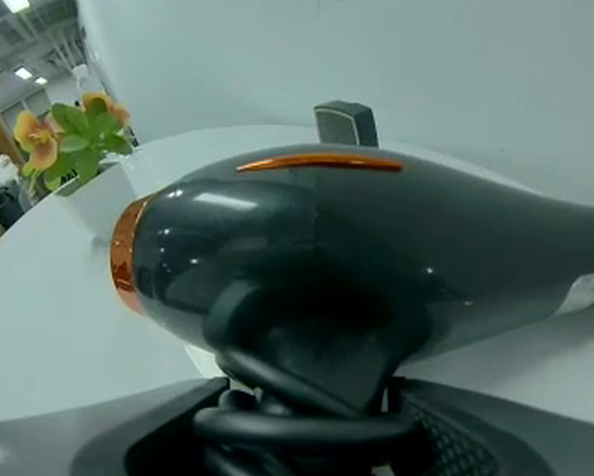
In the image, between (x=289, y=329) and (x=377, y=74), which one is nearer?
(x=289, y=329)

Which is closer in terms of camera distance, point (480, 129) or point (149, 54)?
point (480, 129)

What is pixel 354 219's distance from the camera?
0.084 meters

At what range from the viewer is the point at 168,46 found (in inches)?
27.57

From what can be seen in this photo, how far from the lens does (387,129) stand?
30.2cm

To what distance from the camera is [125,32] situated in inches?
40.11

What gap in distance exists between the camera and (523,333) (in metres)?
0.109

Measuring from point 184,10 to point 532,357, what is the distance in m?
0.804

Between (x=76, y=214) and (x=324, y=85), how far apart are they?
337 mm

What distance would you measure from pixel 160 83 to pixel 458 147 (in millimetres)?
1123

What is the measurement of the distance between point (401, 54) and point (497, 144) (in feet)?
0.417

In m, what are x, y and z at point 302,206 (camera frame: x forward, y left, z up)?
(0.084, -0.002, 0.010)

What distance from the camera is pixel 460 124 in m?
0.227

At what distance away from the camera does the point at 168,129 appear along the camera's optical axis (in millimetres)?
1243

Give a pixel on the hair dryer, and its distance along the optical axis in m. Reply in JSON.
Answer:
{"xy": [381, 241], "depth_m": 0.085}

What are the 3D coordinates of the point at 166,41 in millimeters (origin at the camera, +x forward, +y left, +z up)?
(686, 396, 592)

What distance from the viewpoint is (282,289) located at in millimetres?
89

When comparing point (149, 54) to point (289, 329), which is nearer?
point (289, 329)
